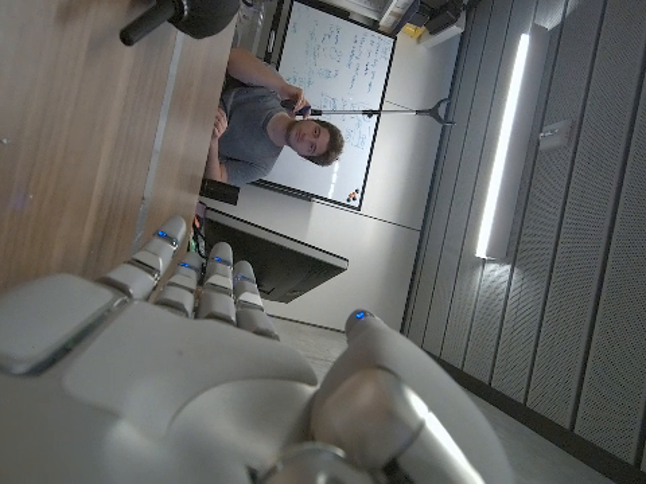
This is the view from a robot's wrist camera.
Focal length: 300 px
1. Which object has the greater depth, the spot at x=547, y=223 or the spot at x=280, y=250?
the spot at x=547, y=223
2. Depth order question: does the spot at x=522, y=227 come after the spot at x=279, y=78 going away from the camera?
yes
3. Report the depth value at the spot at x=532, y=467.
113 centimetres
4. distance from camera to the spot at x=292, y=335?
192 centimetres
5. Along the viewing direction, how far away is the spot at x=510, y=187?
184 centimetres
